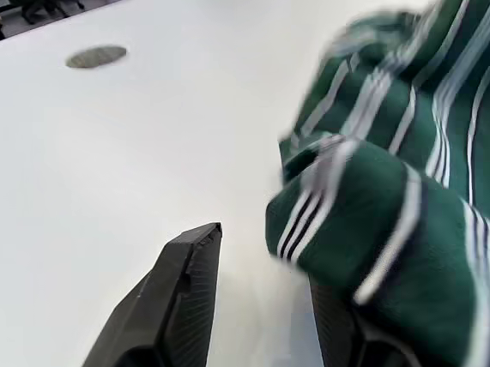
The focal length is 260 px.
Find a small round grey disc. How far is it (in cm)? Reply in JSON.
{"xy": [92, 57], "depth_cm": 28.2}
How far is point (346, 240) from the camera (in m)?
0.058
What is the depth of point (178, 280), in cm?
6.2
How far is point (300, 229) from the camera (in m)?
0.063
